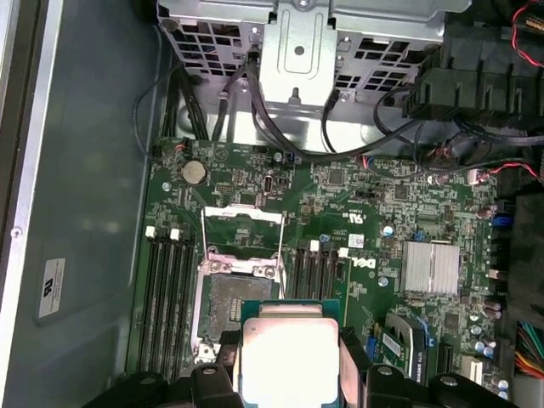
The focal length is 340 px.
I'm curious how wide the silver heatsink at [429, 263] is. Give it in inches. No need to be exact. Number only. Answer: 2
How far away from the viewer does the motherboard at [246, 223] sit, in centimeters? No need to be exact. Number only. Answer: 29
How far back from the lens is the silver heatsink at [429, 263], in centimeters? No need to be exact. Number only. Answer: 28
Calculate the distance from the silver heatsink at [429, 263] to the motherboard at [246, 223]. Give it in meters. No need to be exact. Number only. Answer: 0.16
